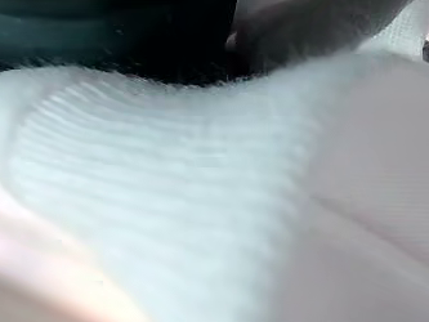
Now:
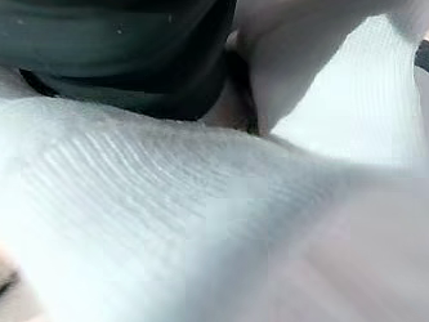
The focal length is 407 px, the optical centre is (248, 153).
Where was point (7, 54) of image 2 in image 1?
on the gripper
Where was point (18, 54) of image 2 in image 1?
on the gripper
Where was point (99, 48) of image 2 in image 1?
on the gripper
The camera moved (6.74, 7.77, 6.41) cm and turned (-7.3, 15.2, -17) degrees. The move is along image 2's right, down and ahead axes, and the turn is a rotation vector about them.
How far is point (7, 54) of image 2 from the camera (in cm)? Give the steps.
Match in image 1: it moves with the camera, so can't triangulate
Depth by eye ~ 6.6 cm
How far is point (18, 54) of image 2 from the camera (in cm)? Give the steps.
Match in image 1: it moves with the camera, so can't triangulate
Depth by eye ~ 6.5 cm
